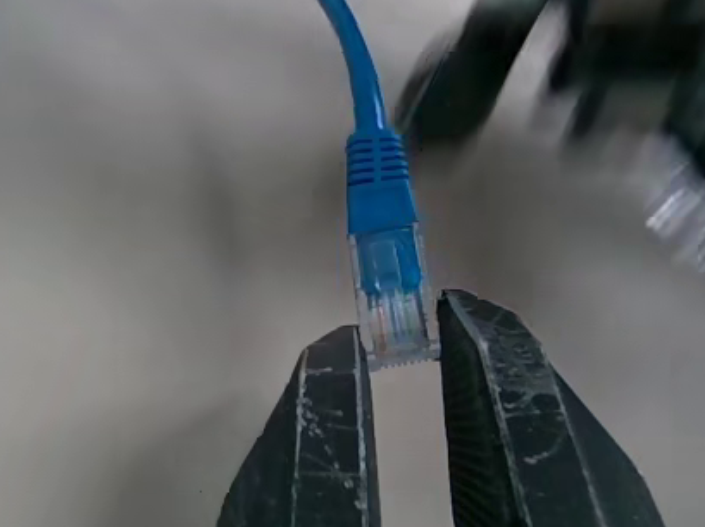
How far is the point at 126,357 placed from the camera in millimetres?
121

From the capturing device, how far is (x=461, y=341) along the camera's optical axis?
85 millimetres

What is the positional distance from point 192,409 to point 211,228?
0.172 feet

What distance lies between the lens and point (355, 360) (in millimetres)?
81

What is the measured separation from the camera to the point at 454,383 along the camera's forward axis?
0.09 m

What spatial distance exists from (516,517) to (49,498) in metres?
0.07

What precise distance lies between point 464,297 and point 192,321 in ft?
0.20

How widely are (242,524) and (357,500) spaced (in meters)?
0.01

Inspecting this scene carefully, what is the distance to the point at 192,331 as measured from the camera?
0.432 feet

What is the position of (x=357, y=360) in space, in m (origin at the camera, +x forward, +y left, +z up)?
(0.081, -0.001, -0.012)

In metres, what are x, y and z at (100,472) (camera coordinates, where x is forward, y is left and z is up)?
(0.101, 0.039, -0.032)

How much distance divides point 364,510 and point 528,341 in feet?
0.10

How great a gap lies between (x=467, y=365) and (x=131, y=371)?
0.218 ft

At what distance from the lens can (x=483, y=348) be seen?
0.08 metres

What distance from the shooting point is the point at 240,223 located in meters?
0.16

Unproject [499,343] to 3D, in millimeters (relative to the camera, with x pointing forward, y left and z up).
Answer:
(80, -17, -9)

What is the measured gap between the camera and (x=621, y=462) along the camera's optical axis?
6.4 centimetres

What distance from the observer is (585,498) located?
0.195ft
